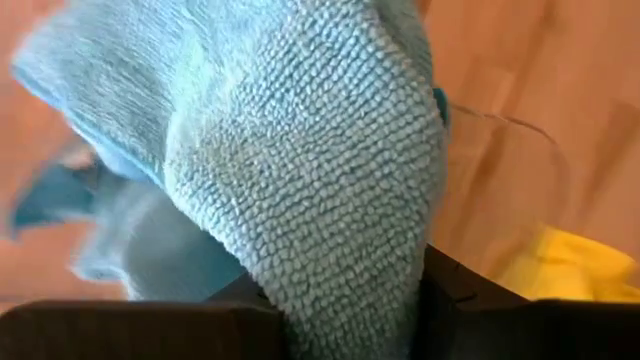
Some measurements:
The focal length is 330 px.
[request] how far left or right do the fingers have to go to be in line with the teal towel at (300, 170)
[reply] left: 1.5 centimetres
